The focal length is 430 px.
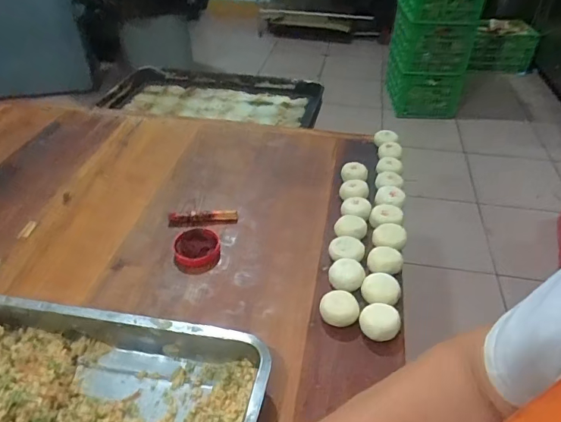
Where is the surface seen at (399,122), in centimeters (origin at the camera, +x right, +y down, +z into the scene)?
(59.3, -43.9, 212.7)

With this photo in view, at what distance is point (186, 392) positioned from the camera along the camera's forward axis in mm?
488

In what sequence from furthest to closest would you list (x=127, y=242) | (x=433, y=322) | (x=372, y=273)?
(x=433, y=322) > (x=127, y=242) > (x=372, y=273)

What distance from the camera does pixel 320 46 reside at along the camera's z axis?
247.9 cm

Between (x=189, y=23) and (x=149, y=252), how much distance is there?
74.67 inches

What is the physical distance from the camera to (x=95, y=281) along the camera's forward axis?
2.008 ft

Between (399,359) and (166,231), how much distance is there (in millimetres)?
400

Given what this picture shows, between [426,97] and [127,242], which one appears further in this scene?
[426,97]

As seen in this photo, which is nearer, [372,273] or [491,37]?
[372,273]

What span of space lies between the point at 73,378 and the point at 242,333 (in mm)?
195

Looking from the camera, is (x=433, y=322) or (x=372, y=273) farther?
(x=433, y=322)

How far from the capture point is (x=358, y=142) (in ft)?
2.889

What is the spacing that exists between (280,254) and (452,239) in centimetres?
125.8

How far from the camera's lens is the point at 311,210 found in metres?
0.753

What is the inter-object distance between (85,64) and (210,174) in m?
1.703

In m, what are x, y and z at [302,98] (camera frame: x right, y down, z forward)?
(0.065, -0.329, 1.259)

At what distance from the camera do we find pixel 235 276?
61.8 cm

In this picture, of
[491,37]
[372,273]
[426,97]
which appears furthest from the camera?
[491,37]

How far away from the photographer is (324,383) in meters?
0.498

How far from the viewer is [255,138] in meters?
0.895

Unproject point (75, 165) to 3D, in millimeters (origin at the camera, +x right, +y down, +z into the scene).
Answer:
(-382, -85, 819)

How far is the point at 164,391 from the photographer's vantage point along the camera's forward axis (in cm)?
49.1

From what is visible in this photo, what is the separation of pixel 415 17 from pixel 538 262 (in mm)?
1078
